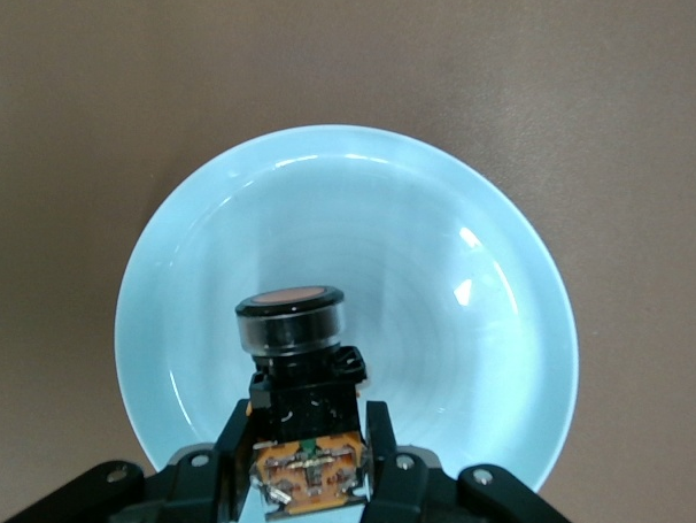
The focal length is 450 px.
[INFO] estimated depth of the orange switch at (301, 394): 14 cm
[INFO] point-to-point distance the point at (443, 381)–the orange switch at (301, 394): 7 cm
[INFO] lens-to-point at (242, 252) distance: 19 cm
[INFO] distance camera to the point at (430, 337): 18 cm
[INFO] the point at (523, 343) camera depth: 17 cm
